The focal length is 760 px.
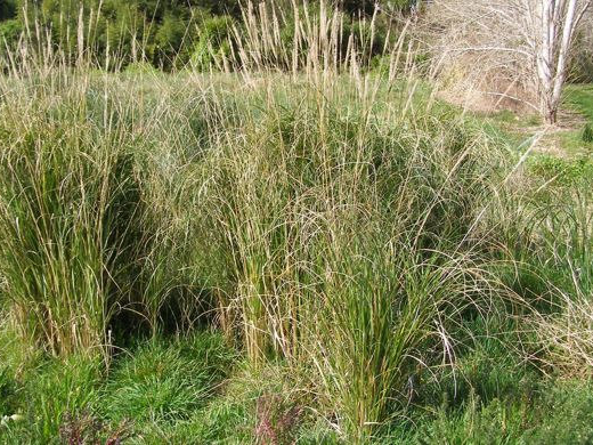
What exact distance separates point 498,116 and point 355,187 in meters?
12.8

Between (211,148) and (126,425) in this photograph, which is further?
(211,148)

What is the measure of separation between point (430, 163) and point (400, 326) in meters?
1.33

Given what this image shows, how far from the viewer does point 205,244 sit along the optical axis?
391 cm

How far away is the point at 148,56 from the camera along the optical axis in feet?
24.6

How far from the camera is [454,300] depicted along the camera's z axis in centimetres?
373

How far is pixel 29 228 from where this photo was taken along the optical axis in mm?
3619

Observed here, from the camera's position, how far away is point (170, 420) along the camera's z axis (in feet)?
11.0

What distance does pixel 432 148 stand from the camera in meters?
4.12

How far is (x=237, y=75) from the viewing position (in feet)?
14.1

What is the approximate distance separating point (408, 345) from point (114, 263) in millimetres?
1588

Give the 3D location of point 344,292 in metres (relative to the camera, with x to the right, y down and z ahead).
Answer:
(0.19, 0.28, 2.98)

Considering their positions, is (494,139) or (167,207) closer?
(167,207)

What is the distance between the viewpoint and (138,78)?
5195mm

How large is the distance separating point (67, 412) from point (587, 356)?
237cm

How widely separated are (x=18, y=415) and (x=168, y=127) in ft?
8.21

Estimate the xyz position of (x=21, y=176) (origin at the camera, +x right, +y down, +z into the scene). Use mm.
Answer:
(-1337, -224, 3613)

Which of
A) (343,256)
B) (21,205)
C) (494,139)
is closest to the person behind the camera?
(343,256)

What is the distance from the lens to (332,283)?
3.04 meters

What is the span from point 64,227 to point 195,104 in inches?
75.0

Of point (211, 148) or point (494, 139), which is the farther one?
point (494, 139)

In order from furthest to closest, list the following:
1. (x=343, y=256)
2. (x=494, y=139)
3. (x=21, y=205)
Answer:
1. (x=494, y=139)
2. (x=21, y=205)
3. (x=343, y=256)

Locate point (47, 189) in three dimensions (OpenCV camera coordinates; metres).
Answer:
(-1.20, -0.16, 3.60)
